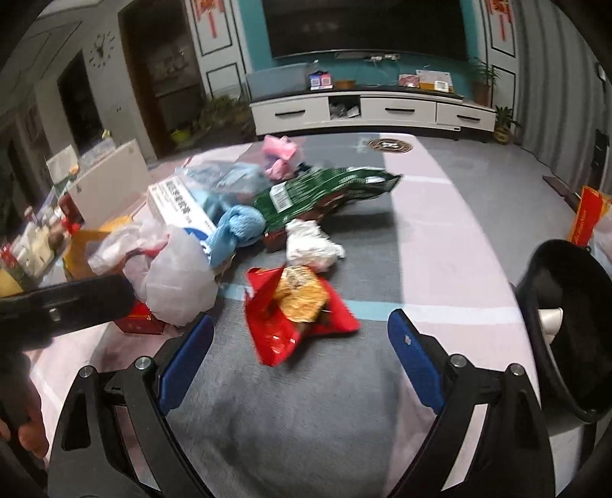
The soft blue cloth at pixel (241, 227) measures 33 mm across.
